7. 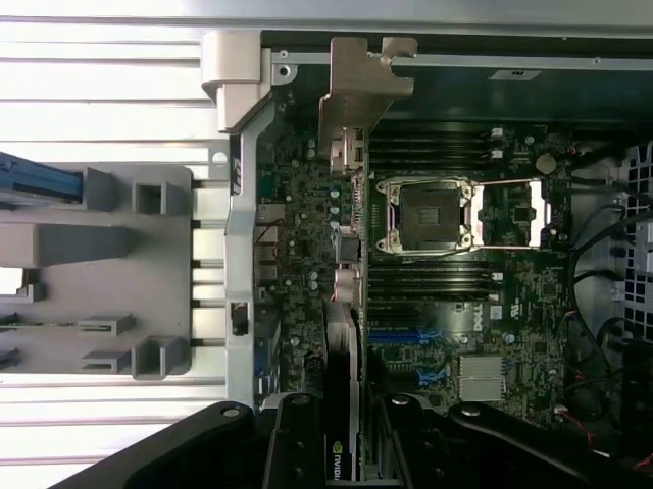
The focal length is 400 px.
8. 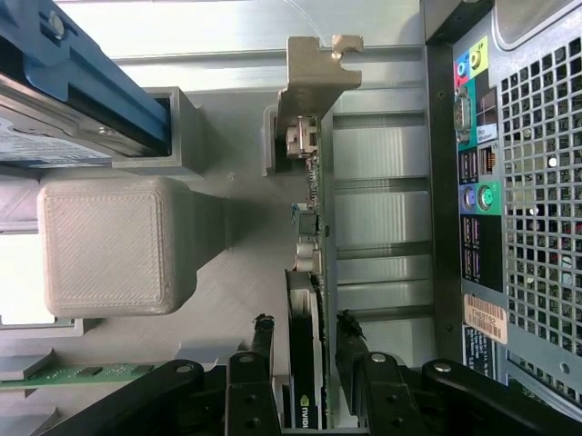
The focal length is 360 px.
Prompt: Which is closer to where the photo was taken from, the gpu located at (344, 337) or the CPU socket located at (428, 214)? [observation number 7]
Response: That would be the gpu.

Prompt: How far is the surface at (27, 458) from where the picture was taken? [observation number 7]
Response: Its depth is about 40.3 cm.

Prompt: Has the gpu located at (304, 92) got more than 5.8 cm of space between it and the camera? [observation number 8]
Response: Yes.

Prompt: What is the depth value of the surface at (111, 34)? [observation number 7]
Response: About 39.2 cm.

